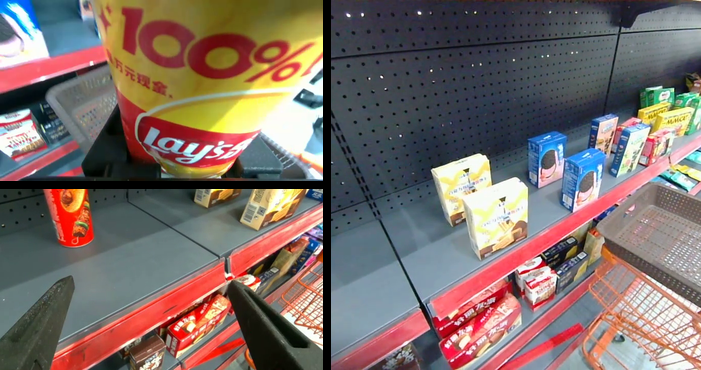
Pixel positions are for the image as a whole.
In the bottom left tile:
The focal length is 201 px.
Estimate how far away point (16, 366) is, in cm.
6.9
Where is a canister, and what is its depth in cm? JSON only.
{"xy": [68, 215], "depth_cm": 30.5}
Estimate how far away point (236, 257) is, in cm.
33.9
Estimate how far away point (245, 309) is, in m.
0.105
